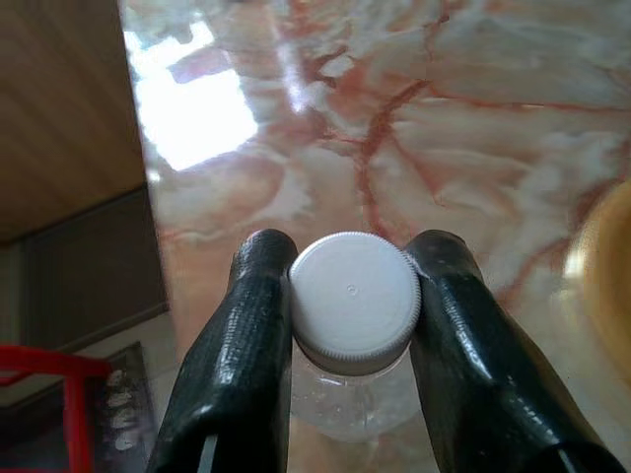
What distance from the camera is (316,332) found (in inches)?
3.11

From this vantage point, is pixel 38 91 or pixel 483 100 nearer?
pixel 483 100

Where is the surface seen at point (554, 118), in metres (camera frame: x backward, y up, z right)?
(-0.265, 0.074, 0.159)

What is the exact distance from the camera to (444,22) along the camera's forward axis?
342mm

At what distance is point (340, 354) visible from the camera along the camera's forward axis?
7.7cm

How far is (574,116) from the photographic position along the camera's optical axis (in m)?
0.263

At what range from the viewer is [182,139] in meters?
0.316

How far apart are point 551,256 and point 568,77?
150 mm

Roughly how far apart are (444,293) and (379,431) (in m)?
0.133

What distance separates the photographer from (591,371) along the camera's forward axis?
0.179 metres

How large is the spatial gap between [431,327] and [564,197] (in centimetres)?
20.3

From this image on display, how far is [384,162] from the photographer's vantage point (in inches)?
10.57

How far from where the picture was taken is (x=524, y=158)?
251mm

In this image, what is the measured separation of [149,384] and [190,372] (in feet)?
3.475

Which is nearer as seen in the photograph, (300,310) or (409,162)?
(300,310)

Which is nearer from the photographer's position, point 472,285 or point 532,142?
point 472,285

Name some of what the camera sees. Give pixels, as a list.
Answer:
- small clear water bottle [353,296]

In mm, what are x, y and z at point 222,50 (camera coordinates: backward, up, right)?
(-372, 167, -87)
